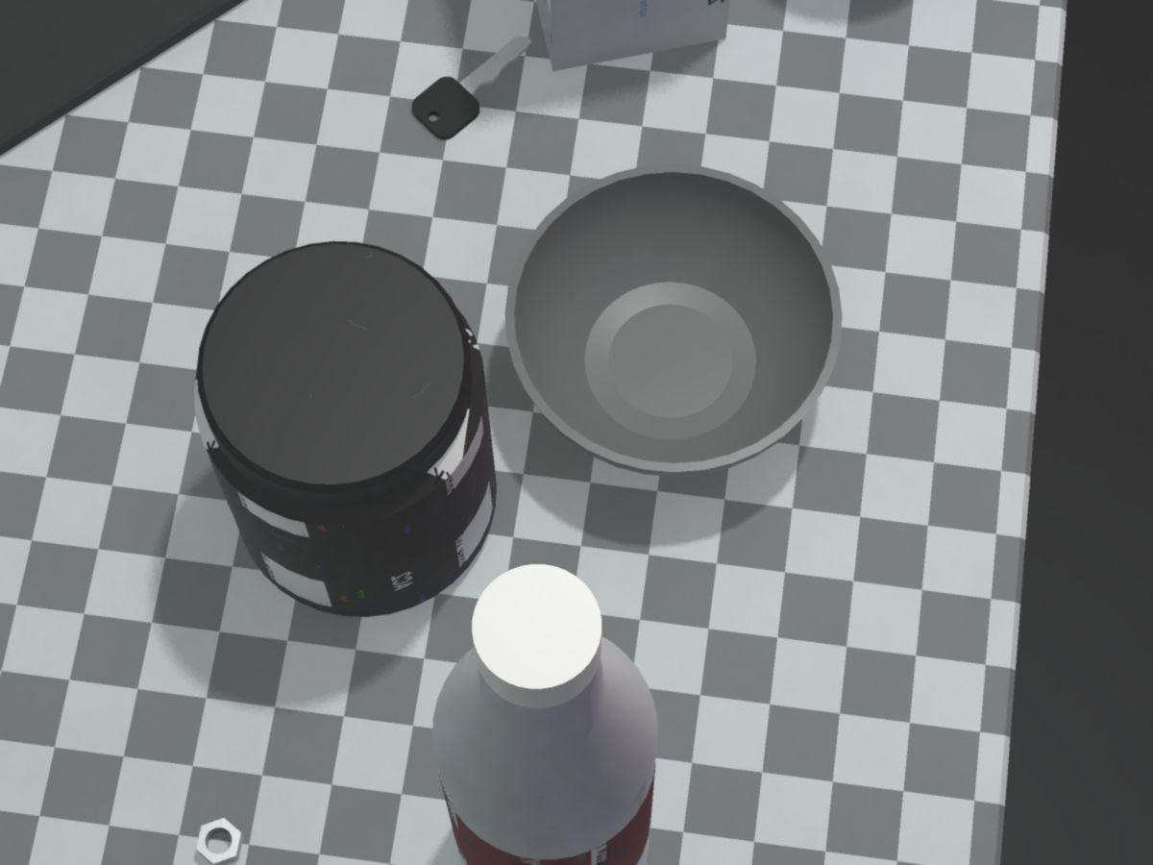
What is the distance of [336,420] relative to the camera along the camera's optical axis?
2.368 ft

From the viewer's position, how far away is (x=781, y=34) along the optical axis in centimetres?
90.0

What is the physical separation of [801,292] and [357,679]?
0.195m

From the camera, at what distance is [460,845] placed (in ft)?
2.387

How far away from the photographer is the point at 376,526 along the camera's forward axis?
29.00 inches

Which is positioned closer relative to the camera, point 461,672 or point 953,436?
point 461,672

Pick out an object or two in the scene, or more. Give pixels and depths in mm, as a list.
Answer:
- bottle (546, 731): 607 mm
- key (459, 96): 888 mm

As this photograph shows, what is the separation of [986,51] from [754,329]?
14.1 centimetres

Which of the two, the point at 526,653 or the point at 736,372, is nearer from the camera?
the point at 526,653

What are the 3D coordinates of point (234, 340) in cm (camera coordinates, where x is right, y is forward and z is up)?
(-10.0, 73.1, 2.7)

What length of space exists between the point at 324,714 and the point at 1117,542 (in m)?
1.059

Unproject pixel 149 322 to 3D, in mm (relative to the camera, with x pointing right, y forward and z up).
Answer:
(-147, 860, 38)

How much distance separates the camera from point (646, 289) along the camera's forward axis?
2.815 feet

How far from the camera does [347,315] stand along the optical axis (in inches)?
28.90

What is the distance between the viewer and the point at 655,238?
0.853 metres

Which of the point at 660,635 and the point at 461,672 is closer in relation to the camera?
the point at 461,672

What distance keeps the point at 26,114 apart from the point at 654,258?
8.95 inches

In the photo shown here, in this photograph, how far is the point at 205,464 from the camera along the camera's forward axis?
0.841 metres
